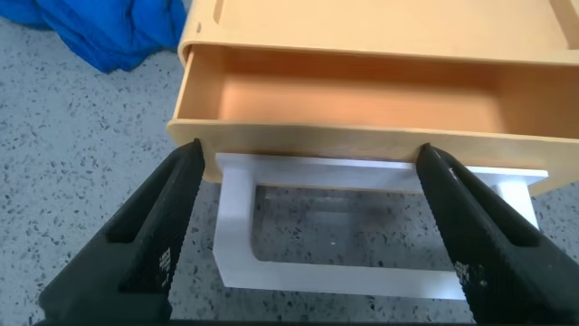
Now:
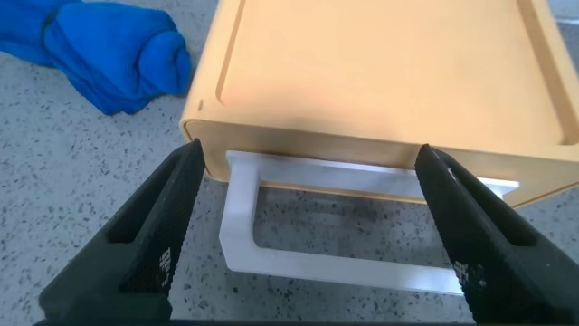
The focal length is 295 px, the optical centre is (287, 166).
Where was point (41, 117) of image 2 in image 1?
[36, 78]
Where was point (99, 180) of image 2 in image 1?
[100, 135]
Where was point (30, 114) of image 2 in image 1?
[25, 75]
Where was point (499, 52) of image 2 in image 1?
out of view
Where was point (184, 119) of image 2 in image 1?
[183, 42]
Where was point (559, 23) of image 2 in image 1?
out of view
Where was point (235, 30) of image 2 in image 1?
out of view
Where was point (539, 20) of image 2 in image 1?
out of view
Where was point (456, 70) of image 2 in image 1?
out of view
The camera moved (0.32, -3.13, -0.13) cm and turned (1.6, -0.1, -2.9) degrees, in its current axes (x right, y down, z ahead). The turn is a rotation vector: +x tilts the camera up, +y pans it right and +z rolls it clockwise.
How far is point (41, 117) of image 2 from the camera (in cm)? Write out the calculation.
Match in image 1: (36, 78)
Lens distortion: small
Corrected for the turn = (36, 78) rotated by (-1.6, 0.1, 2.9) degrees = (44, 75)
Shift in y = 75 - 117 = -42 px
Pixels from centre = 75 - 166 = -91 px
Depth = (focal length × move down - pixels from centre × move ahead) / shift = (295 × (-3.13) - (-91) × (-0.13)) / (-42) = (-923.35 - 11.83) / (-42) = -935.18 / (-42) = 22.3 cm
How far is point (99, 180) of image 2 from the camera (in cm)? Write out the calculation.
Match in image 1: (100, 135)
Lens distortion: small
Corrected for the turn = (100, 135) rotated by (-1.6, 0.1, 2.9) degrees = (103, 134)
Shift in y = 134 - 180 = -46 px
Pixels from centre = 134 - 166 = -32 px
Depth = (focal length × move down - pixels from centre × move ahead) / shift = (295 × (-3.13) - (-32) × (-0.13)) / (-46) = (-923.35 - 4.16) / (-46) = -927.51 / (-46) = 20.2 cm
